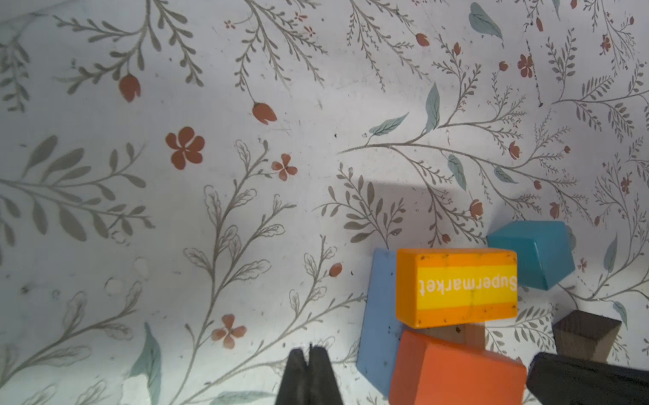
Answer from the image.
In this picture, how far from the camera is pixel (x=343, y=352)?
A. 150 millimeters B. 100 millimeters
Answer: A.
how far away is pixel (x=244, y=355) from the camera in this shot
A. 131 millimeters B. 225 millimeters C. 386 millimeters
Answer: A.
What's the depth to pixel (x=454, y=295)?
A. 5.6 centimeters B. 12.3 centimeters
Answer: B.
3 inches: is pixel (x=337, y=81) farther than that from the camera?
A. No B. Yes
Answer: B.
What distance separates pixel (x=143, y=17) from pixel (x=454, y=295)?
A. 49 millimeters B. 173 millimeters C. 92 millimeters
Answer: B.
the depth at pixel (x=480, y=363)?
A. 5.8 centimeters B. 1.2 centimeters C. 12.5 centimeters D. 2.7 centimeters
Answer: C.
